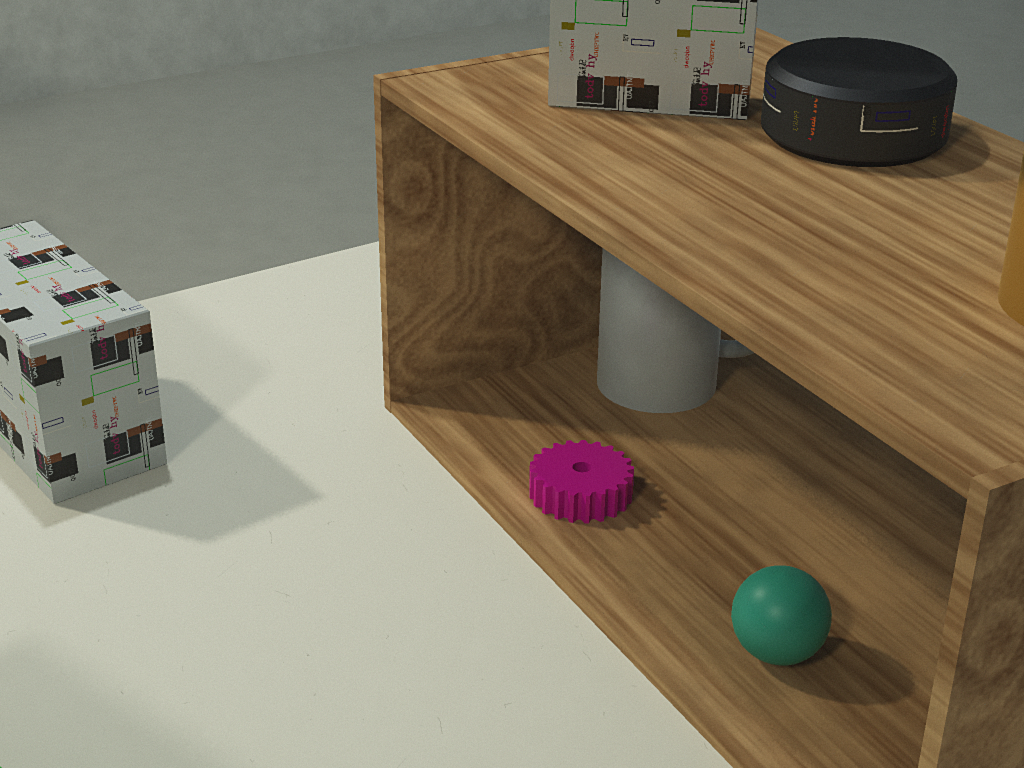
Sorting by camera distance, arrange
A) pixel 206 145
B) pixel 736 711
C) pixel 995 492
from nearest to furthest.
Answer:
pixel 995 492 < pixel 736 711 < pixel 206 145

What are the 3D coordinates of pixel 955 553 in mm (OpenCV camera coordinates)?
(214, 82, 756)

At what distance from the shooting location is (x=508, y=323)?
89.5 centimetres

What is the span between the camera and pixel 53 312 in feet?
2.57

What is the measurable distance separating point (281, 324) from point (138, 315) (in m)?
0.20

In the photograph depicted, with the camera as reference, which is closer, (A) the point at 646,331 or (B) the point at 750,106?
(B) the point at 750,106

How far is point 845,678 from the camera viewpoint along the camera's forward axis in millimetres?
675

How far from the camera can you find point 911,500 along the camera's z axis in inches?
31.33

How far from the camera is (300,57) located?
427.0cm

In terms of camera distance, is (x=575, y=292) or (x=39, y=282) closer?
(x=39, y=282)

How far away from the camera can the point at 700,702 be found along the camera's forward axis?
660 mm

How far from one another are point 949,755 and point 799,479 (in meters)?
0.30

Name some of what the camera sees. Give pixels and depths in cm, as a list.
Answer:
- gear (581, 481): 77.8 cm
- box (73, 369): 77.3 cm

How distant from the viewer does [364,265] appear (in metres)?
1.05

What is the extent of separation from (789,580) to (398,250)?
29.2cm

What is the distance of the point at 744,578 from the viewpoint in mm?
737

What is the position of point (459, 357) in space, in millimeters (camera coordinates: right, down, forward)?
(-30, -15, 888)

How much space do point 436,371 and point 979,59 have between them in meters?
3.79
